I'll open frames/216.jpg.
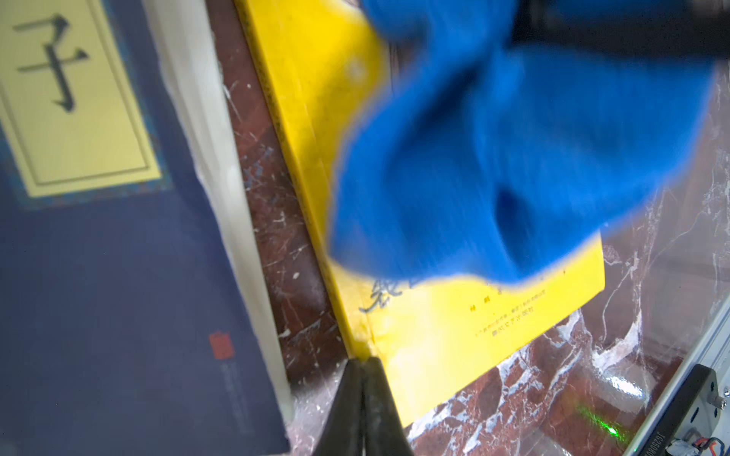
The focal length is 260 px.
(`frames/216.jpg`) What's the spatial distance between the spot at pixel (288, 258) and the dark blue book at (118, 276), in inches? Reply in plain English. Looks like 1.8 inches.
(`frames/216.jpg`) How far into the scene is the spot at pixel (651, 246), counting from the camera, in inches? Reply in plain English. The depth is 7.8 inches.
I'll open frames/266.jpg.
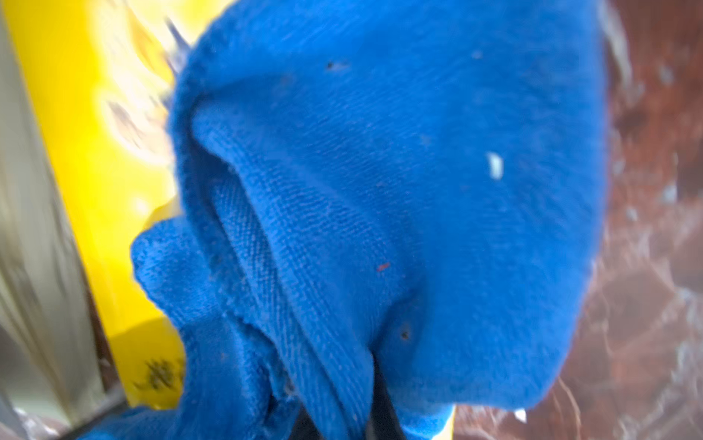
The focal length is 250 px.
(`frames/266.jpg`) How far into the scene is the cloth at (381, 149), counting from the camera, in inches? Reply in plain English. The camera is 2.8 inches from the cloth at (381, 149).
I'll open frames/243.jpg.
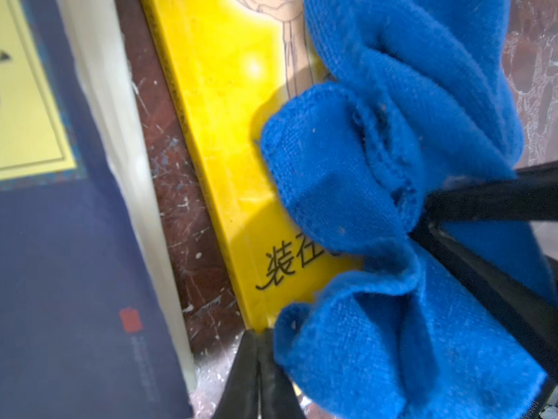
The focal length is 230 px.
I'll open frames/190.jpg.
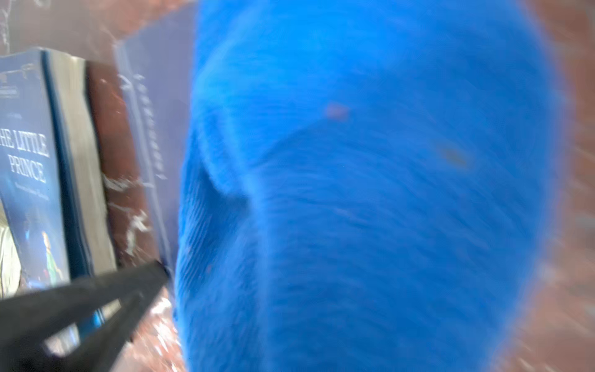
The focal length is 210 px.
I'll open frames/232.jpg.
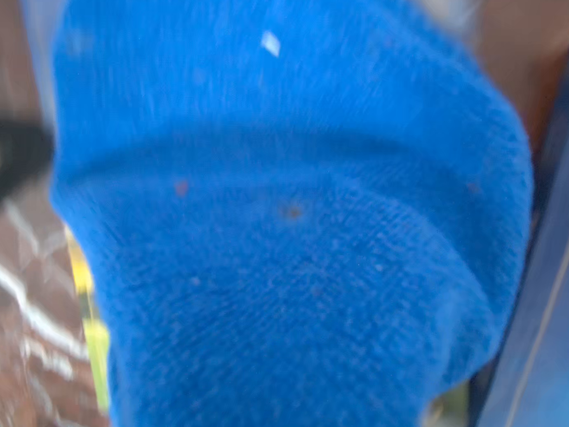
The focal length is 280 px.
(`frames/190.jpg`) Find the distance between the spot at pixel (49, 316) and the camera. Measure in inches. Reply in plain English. It's roughly 3.6 inches from the lens.
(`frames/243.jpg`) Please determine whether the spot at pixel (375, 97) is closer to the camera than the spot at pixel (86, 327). No.
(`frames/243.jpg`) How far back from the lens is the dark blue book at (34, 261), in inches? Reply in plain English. About 2.3 inches.
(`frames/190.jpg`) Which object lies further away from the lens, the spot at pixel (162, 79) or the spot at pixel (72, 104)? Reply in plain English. The spot at pixel (72, 104), it's more distant.
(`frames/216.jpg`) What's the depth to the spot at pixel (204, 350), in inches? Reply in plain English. Roughly 3.1 inches from the viewpoint.
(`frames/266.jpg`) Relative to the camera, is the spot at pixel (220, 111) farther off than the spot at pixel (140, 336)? No.
